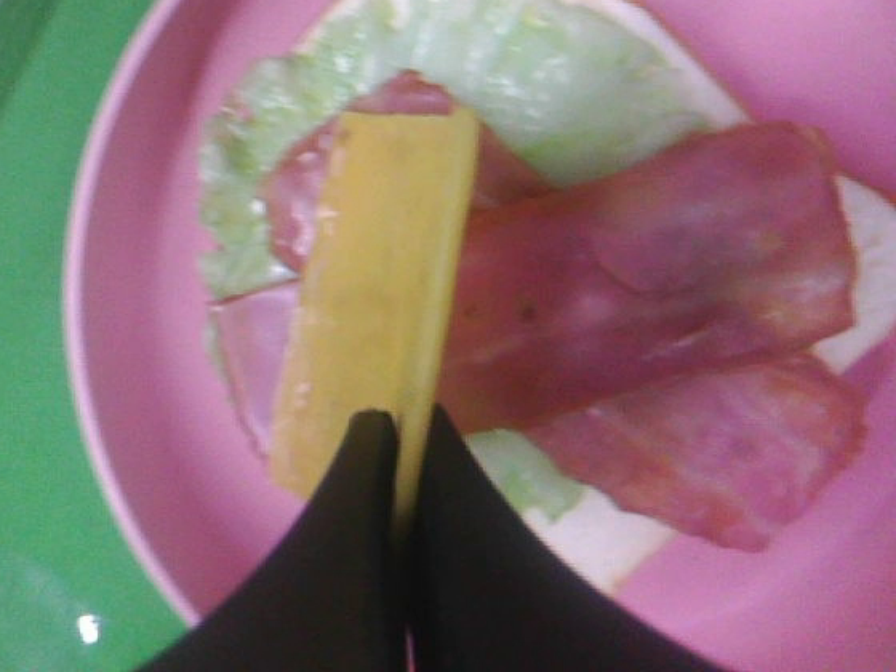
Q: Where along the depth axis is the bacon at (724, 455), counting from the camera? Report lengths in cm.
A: Looks like 15.9 centimeters.
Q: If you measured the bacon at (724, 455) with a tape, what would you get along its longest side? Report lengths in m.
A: I'd say 0.054 meters.
